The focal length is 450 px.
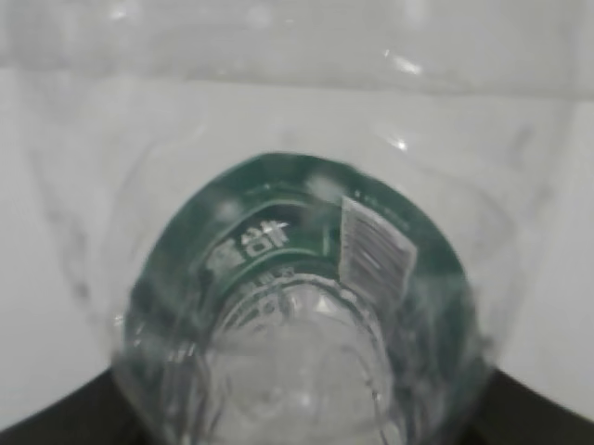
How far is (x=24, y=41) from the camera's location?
0.434 m

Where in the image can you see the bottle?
(297, 279)

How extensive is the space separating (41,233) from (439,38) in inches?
13.02

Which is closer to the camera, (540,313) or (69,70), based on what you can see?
(540,313)

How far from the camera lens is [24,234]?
0.894ft

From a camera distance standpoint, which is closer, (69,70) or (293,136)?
(293,136)

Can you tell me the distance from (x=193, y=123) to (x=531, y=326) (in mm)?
275

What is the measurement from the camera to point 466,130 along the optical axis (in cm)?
34.8

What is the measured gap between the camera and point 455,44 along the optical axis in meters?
0.381

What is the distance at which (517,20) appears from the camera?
0.360m

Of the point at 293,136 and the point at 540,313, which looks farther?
the point at 293,136

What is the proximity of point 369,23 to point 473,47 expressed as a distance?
8.8 cm

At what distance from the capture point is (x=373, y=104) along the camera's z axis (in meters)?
0.381

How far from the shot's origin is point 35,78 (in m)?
0.425

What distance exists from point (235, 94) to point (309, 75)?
69 mm

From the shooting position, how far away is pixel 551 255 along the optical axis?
0.250m

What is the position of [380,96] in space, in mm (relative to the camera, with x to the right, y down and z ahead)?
(70, -93, 389)

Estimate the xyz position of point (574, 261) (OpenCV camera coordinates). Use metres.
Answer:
(0.148, 0.030, 0.246)
